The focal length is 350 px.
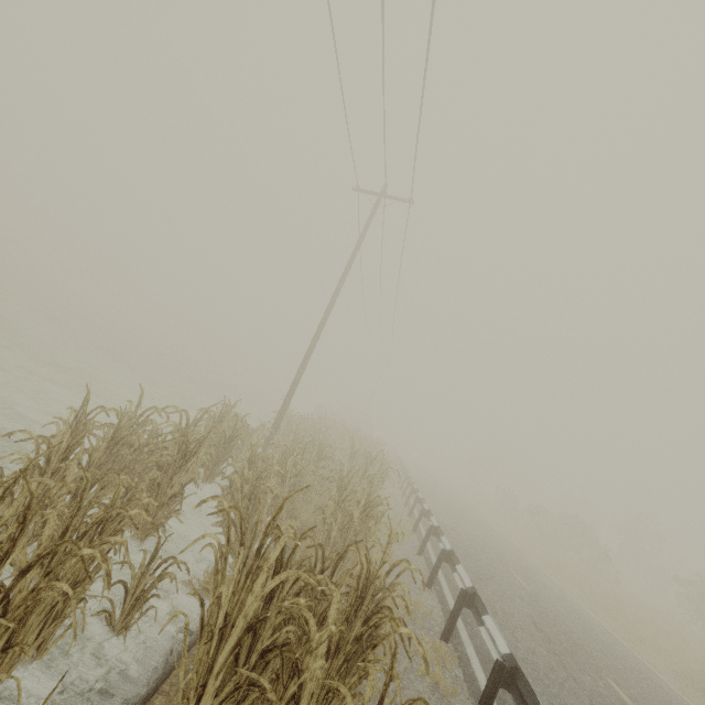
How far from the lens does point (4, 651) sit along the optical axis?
2.23 metres

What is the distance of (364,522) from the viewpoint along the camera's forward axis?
625cm

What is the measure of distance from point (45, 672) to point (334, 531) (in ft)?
13.1

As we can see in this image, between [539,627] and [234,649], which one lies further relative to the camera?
[539,627]

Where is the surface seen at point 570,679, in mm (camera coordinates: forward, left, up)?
(6566, -4053, -6084)

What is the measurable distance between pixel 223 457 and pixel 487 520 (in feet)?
78.3

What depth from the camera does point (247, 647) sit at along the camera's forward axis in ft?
9.20

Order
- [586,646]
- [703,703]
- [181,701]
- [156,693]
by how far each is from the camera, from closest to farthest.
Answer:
[181,701] → [156,693] → [586,646] → [703,703]

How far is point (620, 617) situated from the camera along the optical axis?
14.9 m

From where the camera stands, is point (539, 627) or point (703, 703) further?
point (703, 703)

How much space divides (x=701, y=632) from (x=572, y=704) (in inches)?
1196

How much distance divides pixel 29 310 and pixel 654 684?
29863 mm

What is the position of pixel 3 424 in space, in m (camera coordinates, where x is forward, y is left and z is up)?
(6.75, 6.68, -1.38)

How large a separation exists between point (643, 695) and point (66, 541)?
11543mm

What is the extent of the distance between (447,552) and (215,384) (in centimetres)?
2254

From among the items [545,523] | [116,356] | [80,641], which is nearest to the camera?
[80,641]

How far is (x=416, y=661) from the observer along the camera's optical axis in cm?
520

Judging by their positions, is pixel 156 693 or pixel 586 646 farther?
pixel 586 646

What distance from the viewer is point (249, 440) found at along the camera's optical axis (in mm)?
10469

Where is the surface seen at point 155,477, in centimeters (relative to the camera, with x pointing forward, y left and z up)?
(486, 271, -172)
